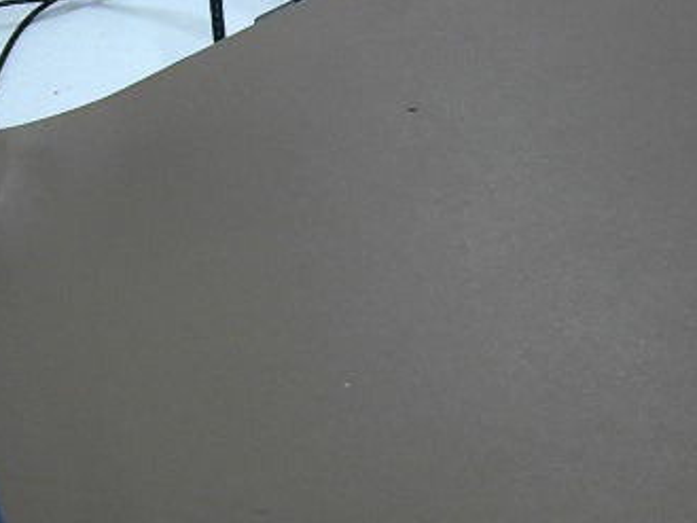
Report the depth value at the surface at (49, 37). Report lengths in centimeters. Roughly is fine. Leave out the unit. 61
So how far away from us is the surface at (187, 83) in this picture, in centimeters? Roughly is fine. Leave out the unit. 40
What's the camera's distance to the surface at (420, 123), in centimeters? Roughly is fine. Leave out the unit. 36
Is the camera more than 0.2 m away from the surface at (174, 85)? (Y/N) Y
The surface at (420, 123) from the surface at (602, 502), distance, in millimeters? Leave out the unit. 156
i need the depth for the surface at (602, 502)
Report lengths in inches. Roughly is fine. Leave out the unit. 10
